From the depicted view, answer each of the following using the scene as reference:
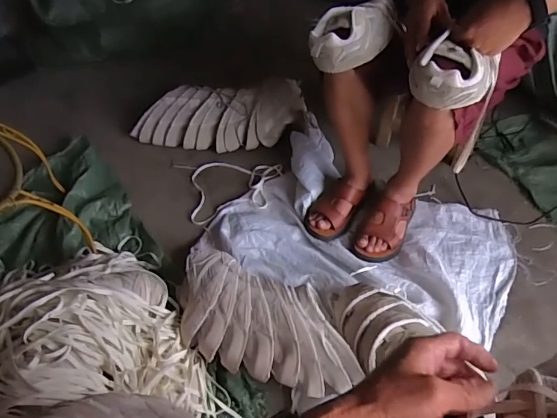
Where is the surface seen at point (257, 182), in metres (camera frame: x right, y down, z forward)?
(-0.075, -0.095, 1.559)

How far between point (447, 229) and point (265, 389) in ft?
2.352

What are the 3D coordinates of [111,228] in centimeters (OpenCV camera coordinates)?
(-58.1, 6.8, 153.6)

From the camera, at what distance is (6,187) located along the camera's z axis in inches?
45.58

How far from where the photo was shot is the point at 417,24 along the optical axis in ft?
3.086

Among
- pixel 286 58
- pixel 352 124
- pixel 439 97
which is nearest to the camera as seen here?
pixel 439 97

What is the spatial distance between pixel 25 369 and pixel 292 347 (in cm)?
48.0

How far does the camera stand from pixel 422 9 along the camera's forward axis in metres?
0.942

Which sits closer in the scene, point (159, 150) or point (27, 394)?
point (27, 394)

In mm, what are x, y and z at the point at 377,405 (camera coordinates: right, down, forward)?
(67, 134, 300)

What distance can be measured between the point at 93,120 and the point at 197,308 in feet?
4.511

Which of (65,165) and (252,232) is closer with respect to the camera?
(252,232)

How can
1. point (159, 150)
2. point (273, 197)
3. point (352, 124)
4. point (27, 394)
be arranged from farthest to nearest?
point (159, 150) > point (273, 197) > point (352, 124) > point (27, 394)

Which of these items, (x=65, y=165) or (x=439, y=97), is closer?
(x=439, y=97)

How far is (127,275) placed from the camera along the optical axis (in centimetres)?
102.2

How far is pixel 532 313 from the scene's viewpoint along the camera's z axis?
111.3 cm

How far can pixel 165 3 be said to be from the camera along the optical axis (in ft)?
6.491

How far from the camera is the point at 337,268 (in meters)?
1.194

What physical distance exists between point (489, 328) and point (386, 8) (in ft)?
2.658

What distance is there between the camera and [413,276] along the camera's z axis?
1162mm

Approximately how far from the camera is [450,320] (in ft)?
3.490

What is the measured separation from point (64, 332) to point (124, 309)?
14.6cm

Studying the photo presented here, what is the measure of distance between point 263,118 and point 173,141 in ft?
1.283
